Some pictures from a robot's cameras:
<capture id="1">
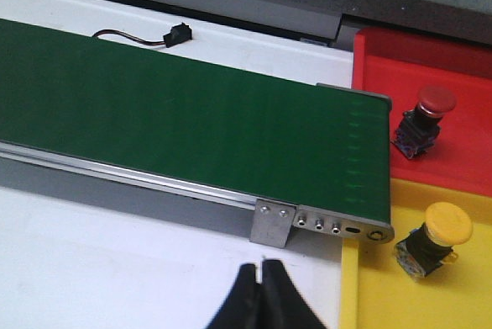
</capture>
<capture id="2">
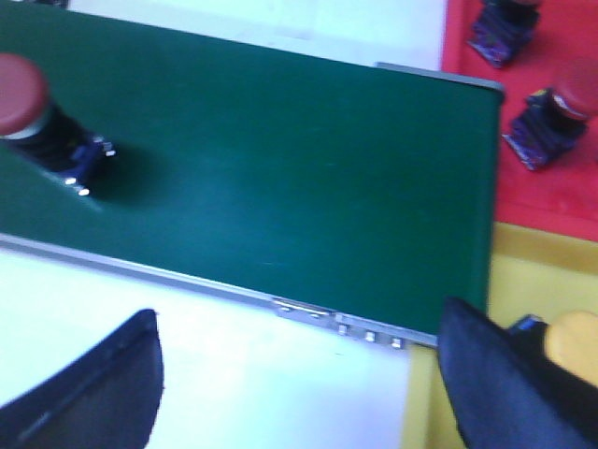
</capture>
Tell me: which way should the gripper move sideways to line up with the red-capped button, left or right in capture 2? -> Left
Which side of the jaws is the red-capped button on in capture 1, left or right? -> Right
